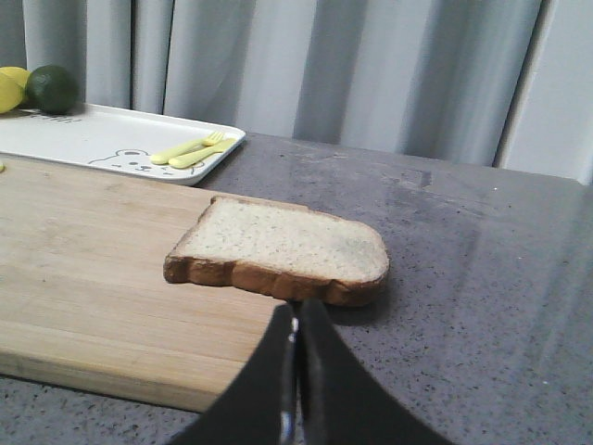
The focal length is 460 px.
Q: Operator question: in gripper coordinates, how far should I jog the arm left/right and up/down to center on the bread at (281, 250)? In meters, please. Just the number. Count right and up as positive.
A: (-0.013, -0.059)
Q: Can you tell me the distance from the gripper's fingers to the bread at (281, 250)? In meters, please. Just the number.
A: 0.186
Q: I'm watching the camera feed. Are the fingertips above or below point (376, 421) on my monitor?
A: above
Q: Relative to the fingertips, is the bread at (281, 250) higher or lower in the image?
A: higher
